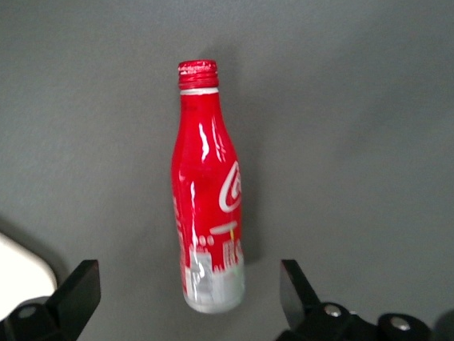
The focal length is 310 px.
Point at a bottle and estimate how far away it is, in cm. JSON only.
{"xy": [206, 179], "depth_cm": 19.1}
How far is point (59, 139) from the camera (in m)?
0.250
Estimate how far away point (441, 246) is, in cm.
27.6
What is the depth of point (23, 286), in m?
0.270
